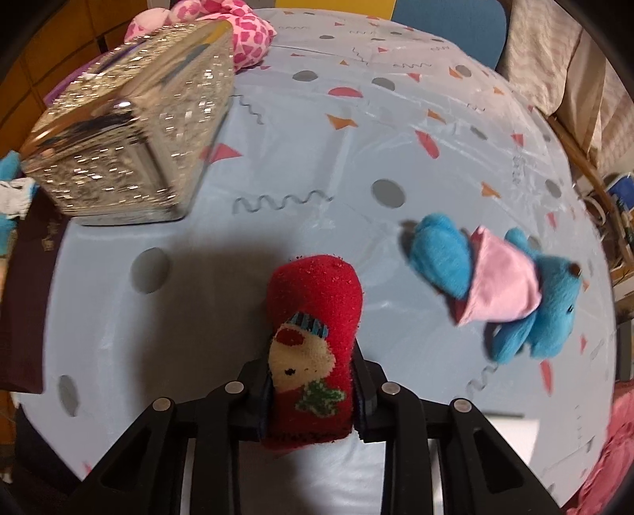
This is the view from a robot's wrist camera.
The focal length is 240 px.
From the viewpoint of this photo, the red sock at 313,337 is 86 mm away.
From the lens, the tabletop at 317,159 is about 174 mm away.
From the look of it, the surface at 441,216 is 131 mm from the camera.
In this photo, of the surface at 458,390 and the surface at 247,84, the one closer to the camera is the surface at 458,390.
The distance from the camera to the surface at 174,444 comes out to 53 mm.
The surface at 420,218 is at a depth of 165 mm.
